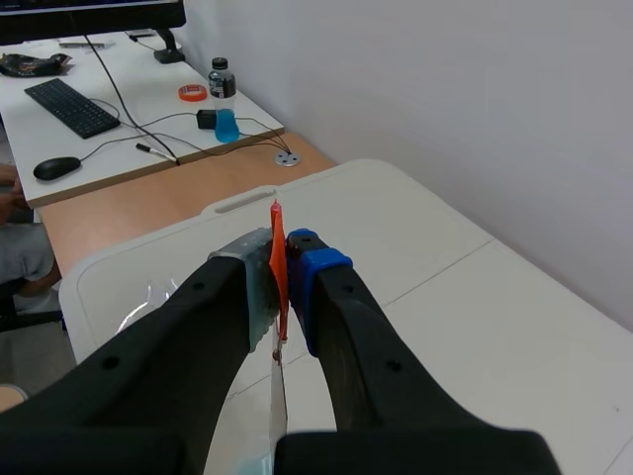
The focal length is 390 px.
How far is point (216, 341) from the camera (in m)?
0.089
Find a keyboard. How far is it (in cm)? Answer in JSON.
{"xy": [80, 114], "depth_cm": 112.3}
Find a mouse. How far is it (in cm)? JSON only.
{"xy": [53, 168], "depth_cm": 92.6}
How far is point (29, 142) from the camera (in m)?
1.028
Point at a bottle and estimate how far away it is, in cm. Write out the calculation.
Position in the image: (223, 88)
Opposite edges: (219, 57), (228, 142)
Apparent size = sqrt((228 - 219)^2 + (142 - 57)^2) = 85 px
Real size ≈ 22.3 cm
Distance from the camera = focal length * real size / apparent size = 390 * 22.3 / 85 = 102.3 cm
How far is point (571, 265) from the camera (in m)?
0.625
